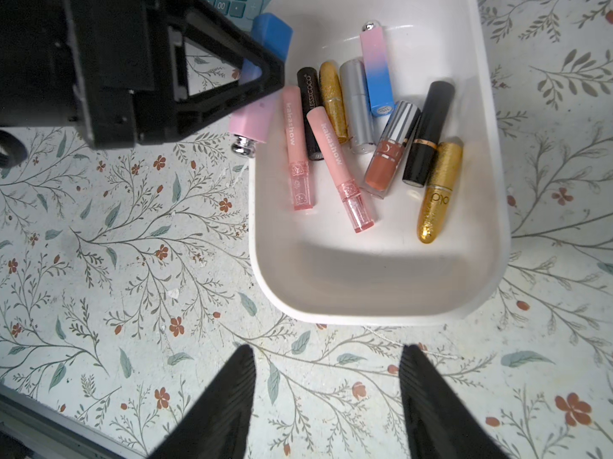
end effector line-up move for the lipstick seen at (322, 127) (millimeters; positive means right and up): (-10, 30)
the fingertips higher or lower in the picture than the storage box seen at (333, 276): lower
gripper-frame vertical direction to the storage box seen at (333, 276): down
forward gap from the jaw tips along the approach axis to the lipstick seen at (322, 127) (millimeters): 180
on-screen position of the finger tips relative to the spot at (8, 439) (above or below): above
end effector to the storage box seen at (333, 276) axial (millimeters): 133
